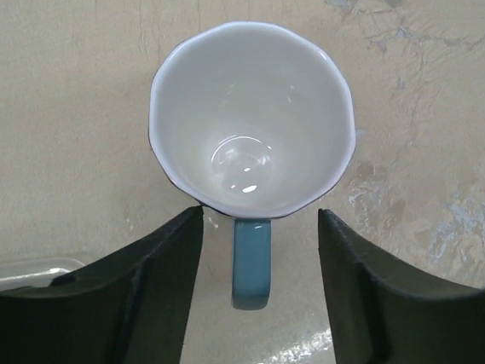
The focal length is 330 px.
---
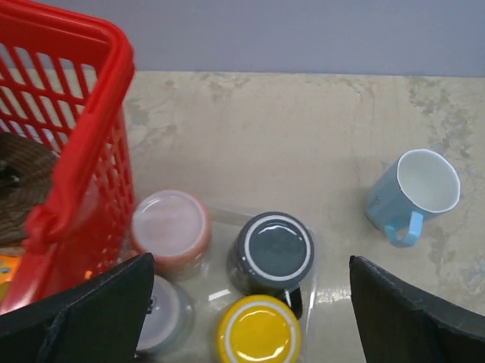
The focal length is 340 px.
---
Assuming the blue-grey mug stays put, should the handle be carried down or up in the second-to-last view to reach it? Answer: up
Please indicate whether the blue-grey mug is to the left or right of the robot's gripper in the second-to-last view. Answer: right
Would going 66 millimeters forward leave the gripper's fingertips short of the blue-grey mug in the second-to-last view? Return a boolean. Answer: false
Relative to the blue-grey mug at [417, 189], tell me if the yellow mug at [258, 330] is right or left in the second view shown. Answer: left
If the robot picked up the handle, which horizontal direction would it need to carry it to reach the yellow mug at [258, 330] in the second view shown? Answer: left
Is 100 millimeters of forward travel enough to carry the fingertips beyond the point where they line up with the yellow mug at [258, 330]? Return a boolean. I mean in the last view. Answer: true
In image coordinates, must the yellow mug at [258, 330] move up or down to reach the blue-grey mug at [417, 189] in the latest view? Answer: up
